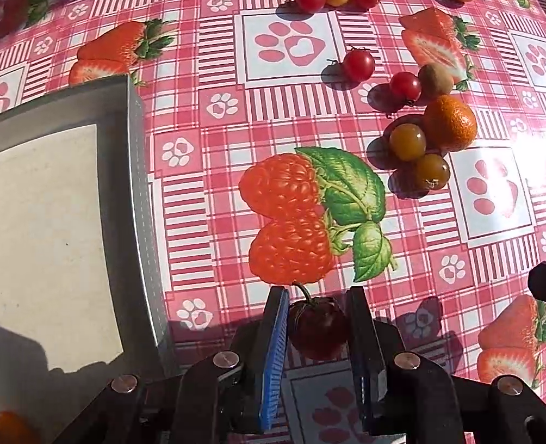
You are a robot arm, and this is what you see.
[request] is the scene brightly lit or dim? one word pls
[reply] Bright
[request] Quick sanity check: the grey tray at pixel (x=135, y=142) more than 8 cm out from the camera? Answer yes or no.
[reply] yes
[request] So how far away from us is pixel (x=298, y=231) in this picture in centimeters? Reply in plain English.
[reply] Roughly 19.3 cm from the viewpoint.
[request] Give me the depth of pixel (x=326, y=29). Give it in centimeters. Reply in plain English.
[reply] It's roughly 21.9 cm from the lens.
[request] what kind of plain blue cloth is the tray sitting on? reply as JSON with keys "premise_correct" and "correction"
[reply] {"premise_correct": false, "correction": "the cloth is red/pink and white, with a check, paw print and berry pattern"}
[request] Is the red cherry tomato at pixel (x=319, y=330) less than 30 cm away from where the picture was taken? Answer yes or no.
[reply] yes
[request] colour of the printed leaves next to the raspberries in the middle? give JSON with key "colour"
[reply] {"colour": "green"}
